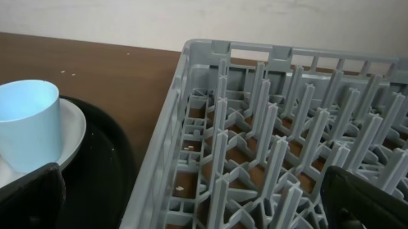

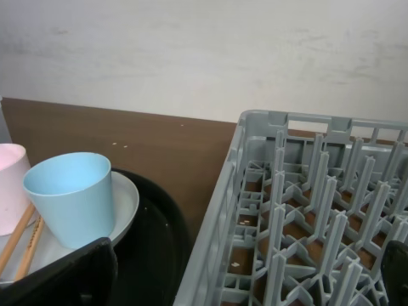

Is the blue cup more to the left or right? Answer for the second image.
left
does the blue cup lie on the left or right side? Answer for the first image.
left
